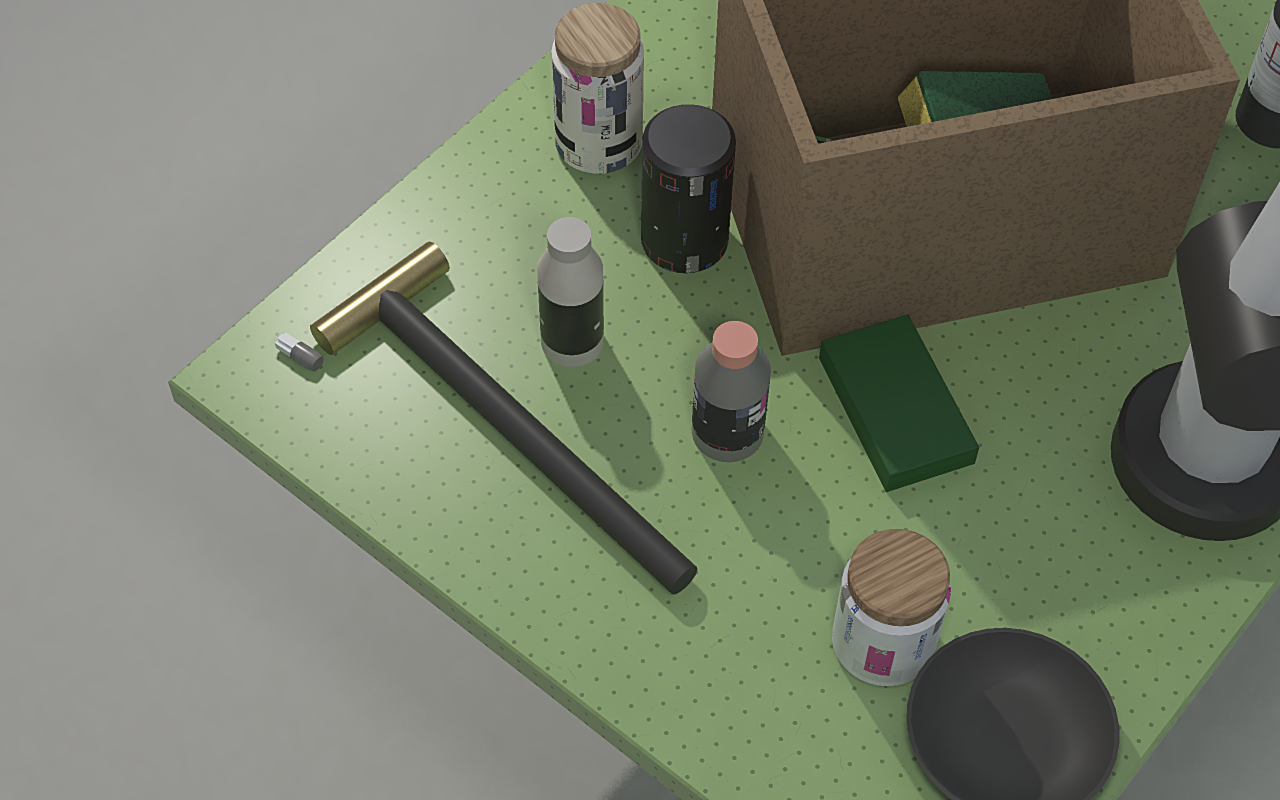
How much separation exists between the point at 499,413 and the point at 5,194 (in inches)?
44.45

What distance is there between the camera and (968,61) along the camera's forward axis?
5.287 ft

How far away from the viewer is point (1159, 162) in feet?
4.76

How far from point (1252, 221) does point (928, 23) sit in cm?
33.6

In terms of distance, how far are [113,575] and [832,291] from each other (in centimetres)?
96.2

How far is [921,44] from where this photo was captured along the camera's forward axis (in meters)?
1.58

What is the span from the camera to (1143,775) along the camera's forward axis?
202.5 cm

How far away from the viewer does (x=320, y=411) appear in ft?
4.95

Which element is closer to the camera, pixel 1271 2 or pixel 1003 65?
pixel 1003 65

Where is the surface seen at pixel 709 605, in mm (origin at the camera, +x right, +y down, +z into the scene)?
(47, 139, 1427)

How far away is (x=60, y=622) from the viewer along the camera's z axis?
2102mm

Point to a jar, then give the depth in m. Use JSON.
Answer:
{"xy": [598, 88], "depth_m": 1.539}

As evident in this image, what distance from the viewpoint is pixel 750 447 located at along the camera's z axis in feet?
4.86

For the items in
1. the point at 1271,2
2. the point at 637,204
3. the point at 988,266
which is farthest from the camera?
the point at 1271,2

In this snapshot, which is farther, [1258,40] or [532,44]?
[532,44]

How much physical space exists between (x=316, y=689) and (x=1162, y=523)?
36.61 inches

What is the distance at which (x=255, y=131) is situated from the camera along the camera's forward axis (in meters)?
2.45

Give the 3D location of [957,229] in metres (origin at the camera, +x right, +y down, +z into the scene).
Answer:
(0.219, -0.118, 1.459)

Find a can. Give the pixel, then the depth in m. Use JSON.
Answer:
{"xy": [687, 187], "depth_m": 1.487}
